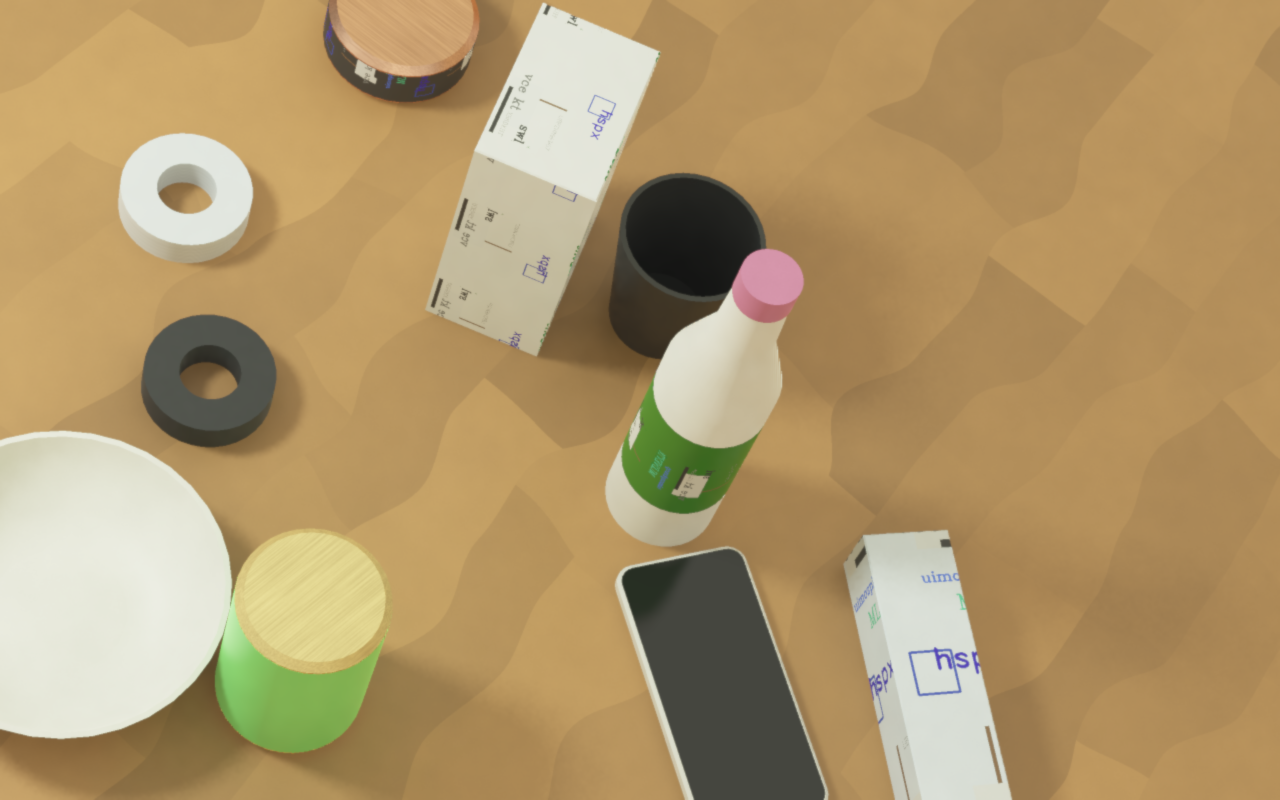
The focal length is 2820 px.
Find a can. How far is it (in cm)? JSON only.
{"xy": [302, 639], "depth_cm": 130.0}
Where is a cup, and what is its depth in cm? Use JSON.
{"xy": [679, 253], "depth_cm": 155.1}
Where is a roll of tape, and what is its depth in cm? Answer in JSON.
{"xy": [194, 410], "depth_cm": 144.5}
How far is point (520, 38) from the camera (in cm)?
162.5
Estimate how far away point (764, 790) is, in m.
1.427
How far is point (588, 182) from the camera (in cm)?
139.4
